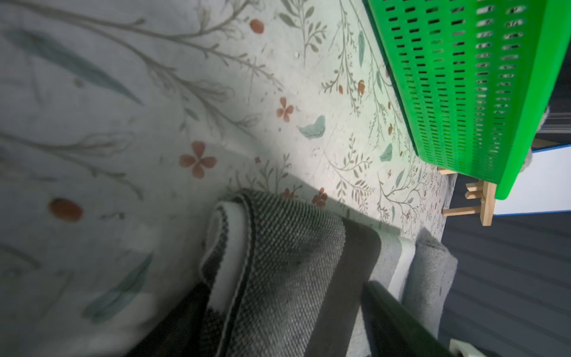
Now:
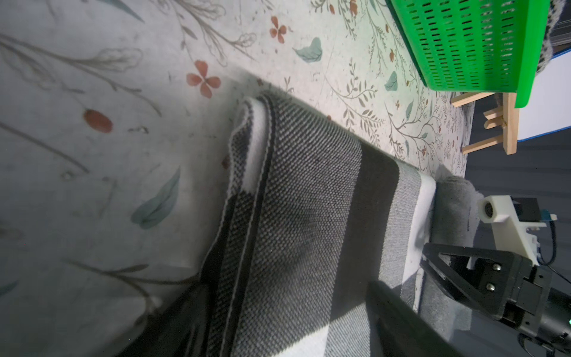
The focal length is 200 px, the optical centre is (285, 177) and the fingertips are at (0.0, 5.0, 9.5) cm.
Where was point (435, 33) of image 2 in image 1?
[432, 120]
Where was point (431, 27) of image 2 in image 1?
[429, 114]
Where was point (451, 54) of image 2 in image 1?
[443, 140]
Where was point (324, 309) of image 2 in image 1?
out of view
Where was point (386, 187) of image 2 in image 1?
[366, 265]
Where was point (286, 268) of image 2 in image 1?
out of view
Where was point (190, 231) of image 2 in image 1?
[150, 320]
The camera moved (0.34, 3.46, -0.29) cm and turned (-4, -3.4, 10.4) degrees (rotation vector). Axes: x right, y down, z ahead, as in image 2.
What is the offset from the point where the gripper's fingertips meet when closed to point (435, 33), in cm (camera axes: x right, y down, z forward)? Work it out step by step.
In image 1: (432, 120)
Lens distortion: small, but non-square pixels can throw off triangulation
Depth by eye ≈ 19.3 cm
Right of the camera ≈ 14.5 cm
Down from the camera ≈ -13.0 cm
From the fingertips = (right, down, depth) - fingertips = (14.5, -13.0, 19.3) - (0.0, 5.0, 9.5) = (14.5, -18.0, 9.8) cm
Between the fingers? no
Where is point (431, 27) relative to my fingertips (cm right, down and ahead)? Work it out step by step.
In image 1: (429, 114)
Lens distortion: small, but non-square pixels can throw off triangulation
Depth by eye ≈ 18.9 cm
Right of the camera ≈ 13.8 cm
Down from the camera ≈ -13.3 cm
From the fingertips = (right, down, depth) - fingertips = (13.8, -13.3, 18.9) - (0.0, 5.0, 9.5) = (13.8, -18.3, 9.4) cm
Between the fingers? no
